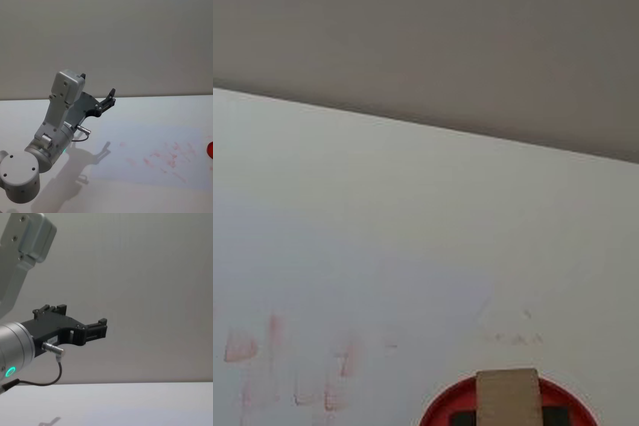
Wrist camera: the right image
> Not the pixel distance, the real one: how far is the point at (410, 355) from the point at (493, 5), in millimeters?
234 millimeters.
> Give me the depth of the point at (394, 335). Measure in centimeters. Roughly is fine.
24 centimeters.
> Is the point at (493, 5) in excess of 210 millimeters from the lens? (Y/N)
Y.
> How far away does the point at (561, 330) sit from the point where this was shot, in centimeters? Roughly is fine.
25 centimeters.
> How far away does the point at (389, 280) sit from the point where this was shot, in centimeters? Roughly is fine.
27 centimeters.
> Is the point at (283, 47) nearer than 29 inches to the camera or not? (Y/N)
Y.
